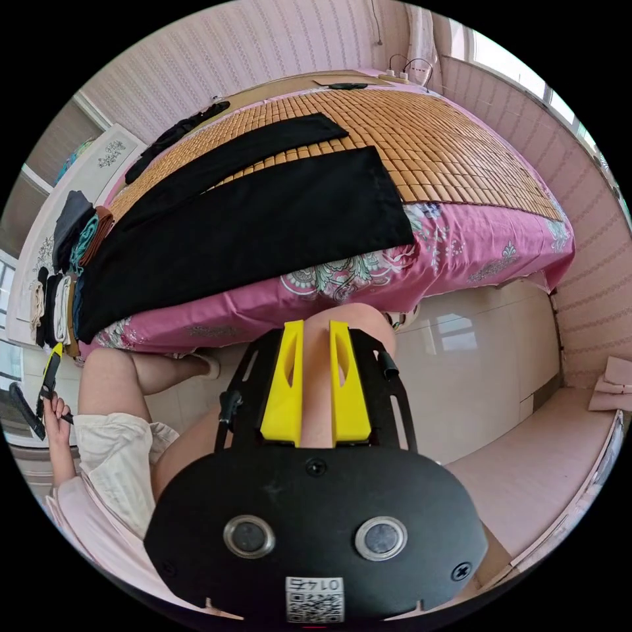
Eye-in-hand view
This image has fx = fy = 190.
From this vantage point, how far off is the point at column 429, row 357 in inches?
21.5

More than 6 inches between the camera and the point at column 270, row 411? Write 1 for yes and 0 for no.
0

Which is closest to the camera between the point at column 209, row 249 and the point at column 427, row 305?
point at column 209, row 249

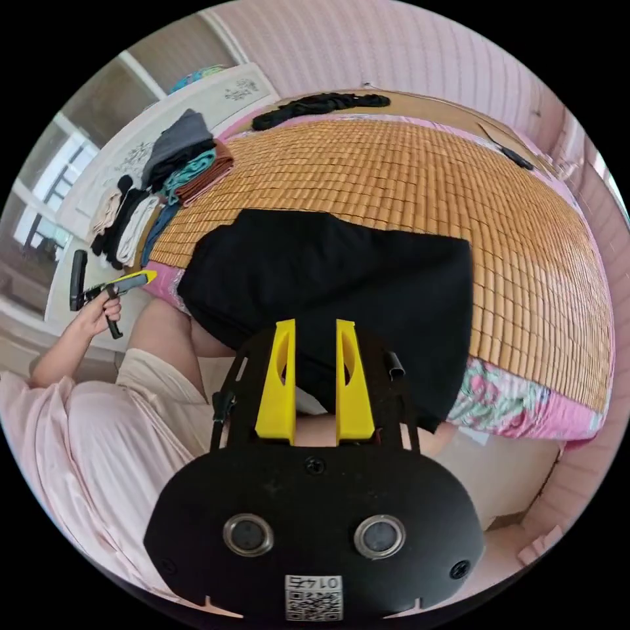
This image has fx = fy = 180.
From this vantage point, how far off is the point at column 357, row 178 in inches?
12.2

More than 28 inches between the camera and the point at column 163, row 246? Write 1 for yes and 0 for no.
0

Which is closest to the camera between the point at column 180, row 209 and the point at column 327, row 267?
point at column 327, row 267

